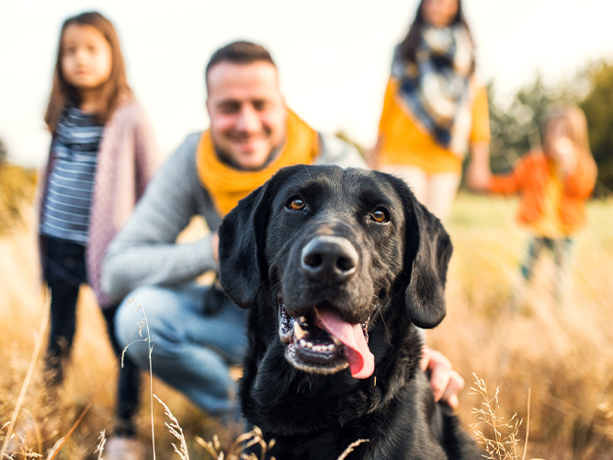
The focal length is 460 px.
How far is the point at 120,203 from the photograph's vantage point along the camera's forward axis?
9.45 feet

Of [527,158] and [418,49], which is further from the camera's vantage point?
[527,158]

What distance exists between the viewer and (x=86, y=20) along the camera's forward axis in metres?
2.91

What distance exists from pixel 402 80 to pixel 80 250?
2972 mm

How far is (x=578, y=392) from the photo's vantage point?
271 cm

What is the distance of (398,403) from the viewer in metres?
1.57

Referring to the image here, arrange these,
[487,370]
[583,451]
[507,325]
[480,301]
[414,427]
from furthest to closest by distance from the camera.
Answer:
[480,301] → [507,325] → [487,370] → [583,451] → [414,427]

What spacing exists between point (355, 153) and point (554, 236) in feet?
7.62

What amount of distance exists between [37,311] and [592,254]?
4669mm

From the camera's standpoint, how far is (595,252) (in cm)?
411

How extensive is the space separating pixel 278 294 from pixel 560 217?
3.97 m

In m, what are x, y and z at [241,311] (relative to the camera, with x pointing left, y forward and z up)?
(0.37, 2.59, -0.46)

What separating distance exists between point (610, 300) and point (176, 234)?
9.26ft

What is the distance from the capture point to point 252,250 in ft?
5.94

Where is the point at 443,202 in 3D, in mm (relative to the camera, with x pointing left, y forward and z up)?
(-1167, 3928, 231)

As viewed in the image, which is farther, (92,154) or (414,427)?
(92,154)

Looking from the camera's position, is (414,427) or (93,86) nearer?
(414,427)

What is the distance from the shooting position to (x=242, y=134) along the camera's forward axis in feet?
8.10

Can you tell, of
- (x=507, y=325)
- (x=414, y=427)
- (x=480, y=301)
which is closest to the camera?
(x=414, y=427)

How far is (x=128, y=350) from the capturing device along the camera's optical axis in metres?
2.53

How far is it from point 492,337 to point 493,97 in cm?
3436

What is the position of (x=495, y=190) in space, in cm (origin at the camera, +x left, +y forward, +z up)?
(-189, 462, 39)

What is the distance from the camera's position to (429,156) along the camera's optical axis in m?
3.87
